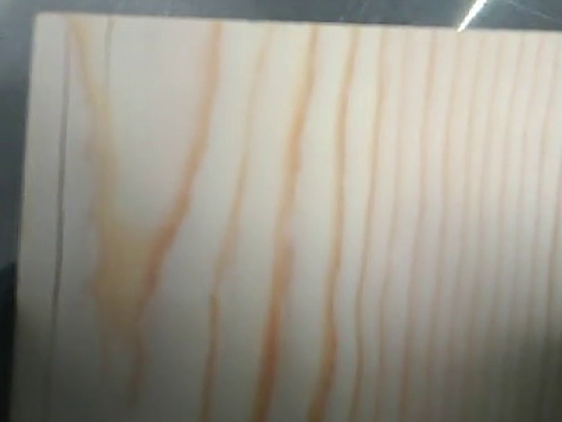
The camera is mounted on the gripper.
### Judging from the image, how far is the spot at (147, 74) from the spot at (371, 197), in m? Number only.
0.03

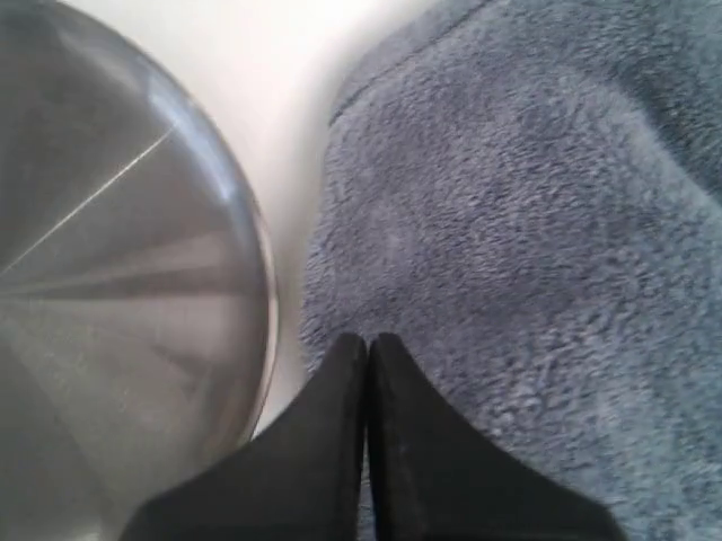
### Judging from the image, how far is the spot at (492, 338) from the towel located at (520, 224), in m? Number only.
0.04

